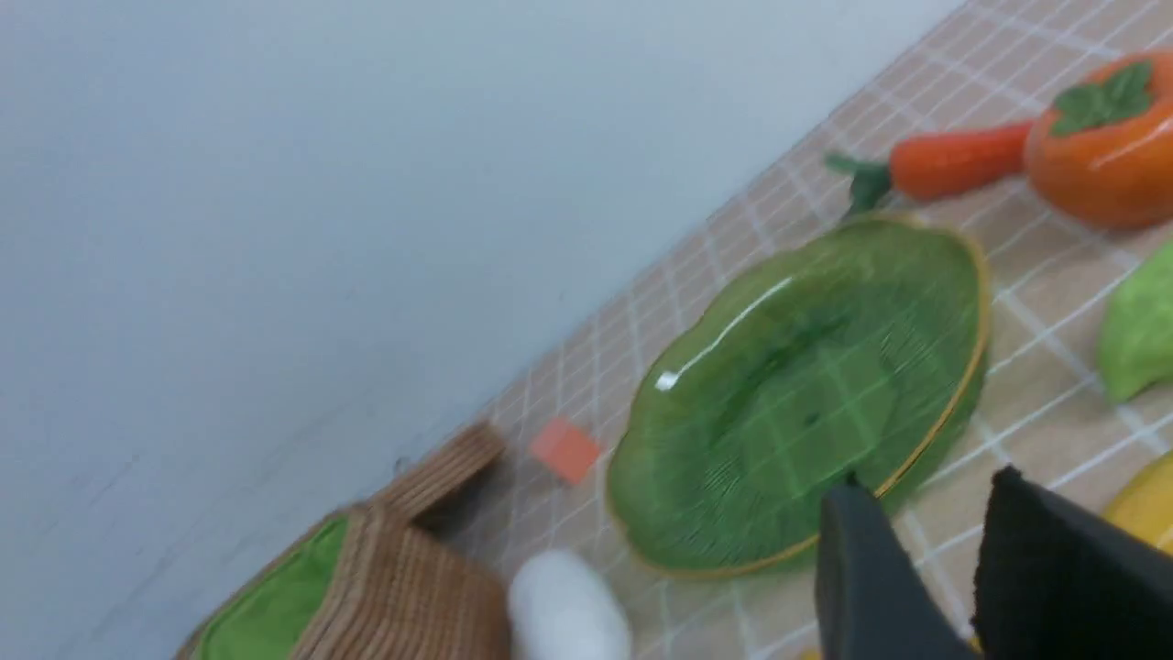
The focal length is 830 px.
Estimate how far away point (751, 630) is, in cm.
40.2
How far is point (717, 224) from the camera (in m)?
0.77
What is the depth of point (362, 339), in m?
0.84
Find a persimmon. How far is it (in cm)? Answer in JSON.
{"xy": [1101, 134], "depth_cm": 36.4}
